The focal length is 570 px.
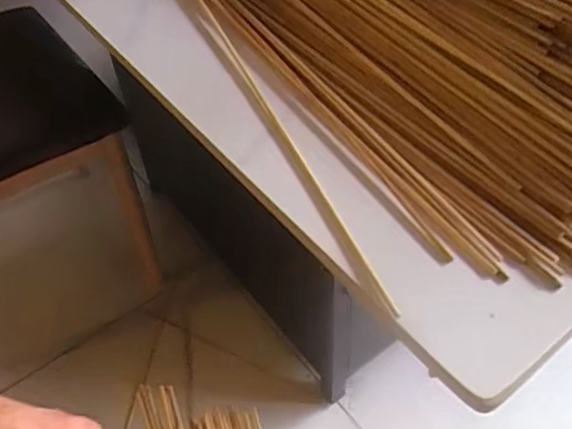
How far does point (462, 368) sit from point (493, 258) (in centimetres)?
73.4

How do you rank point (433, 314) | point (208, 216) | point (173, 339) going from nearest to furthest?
1. point (433, 314)
2. point (173, 339)
3. point (208, 216)

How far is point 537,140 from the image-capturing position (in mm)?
291

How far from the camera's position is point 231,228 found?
4.058 ft

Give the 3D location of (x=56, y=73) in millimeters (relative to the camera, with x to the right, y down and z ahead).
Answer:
(-398, -245, 992)

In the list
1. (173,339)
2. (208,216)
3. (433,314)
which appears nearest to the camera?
(433,314)

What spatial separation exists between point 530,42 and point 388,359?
757 mm

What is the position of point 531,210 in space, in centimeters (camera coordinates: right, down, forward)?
(12.0, -0.2, 27.9)

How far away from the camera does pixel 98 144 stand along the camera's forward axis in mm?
876

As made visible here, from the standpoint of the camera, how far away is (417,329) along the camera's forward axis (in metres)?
0.954

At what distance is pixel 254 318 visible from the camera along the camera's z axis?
108.8 cm

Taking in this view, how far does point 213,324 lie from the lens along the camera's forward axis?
1.081 m

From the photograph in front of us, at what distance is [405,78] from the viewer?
0.343m

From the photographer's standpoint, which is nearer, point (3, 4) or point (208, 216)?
point (3, 4)

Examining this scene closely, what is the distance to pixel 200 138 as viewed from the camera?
34.9 centimetres

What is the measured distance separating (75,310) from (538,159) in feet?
3.415

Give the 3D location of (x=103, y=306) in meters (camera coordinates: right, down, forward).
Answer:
(-0.356, 0.177, 1.156)

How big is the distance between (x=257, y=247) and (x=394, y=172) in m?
0.932

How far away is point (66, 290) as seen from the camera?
114.8 centimetres

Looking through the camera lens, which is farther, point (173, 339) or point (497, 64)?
point (173, 339)

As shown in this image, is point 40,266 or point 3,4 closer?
point 3,4

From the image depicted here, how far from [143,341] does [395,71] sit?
33.59 inches

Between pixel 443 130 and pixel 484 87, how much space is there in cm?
3.3
